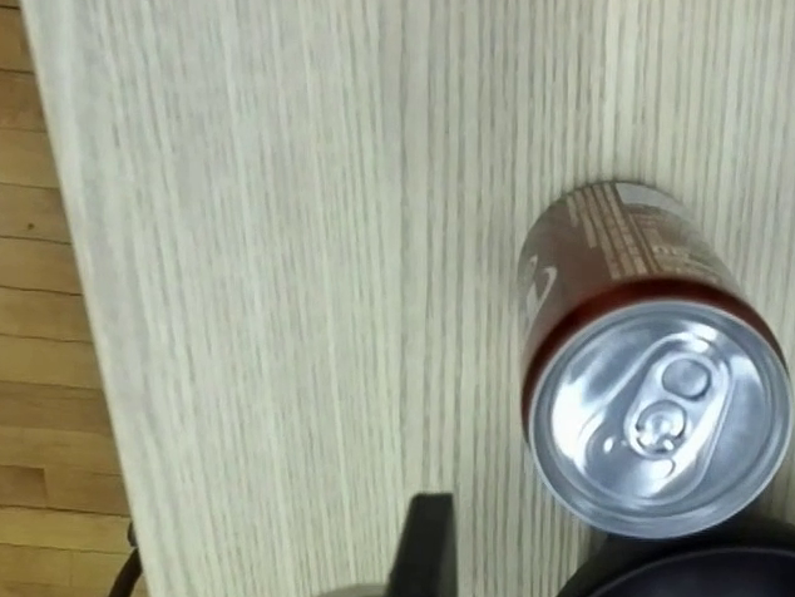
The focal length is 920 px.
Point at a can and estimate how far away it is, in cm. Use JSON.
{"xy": [652, 359], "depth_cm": 18.0}
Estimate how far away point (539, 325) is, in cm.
19.4
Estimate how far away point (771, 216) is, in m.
0.27
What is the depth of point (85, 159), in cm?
26.3
